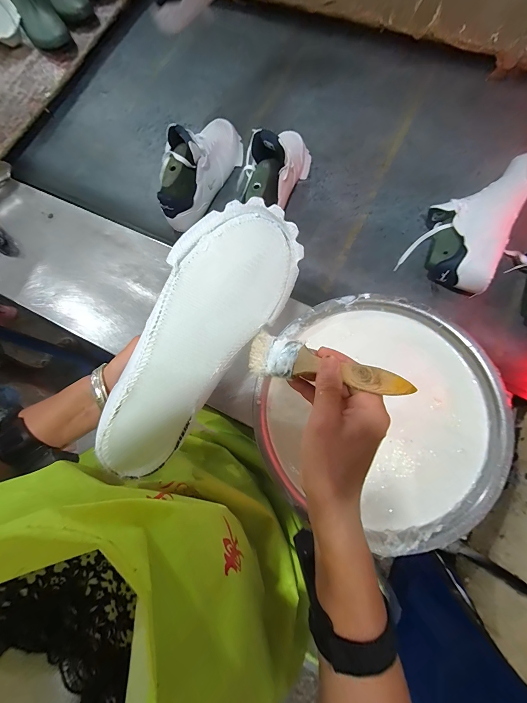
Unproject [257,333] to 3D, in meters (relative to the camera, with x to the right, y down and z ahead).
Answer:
(-0.006, -0.018, 0.286)

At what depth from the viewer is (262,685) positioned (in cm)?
18.7

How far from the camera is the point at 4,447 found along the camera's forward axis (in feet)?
1.00

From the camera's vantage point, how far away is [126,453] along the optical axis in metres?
0.27

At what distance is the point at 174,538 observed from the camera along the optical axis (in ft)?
0.66

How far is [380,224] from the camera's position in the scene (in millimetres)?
607

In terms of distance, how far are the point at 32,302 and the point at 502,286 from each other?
3.012ft

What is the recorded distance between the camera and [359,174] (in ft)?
2.10

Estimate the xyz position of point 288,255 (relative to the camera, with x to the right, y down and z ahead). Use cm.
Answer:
(2.5, -9.5, 28.8)

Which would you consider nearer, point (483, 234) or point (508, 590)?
point (508, 590)

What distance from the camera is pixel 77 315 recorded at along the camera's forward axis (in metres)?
0.56

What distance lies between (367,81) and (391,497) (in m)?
0.90

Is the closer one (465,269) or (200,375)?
(200,375)

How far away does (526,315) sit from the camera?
0.52 meters

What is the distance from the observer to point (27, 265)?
0.61 m

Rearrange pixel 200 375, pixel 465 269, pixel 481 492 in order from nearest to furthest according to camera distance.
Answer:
pixel 200 375, pixel 481 492, pixel 465 269

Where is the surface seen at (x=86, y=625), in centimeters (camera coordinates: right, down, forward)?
(-9.8, 15.1, 16.1)

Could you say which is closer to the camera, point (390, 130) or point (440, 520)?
point (440, 520)

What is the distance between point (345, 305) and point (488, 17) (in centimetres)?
79.1

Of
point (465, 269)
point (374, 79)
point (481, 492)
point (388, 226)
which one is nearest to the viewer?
point (481, 492)

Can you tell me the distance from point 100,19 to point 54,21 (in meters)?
0.12

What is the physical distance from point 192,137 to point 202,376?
50.9 cm

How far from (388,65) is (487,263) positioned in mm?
580
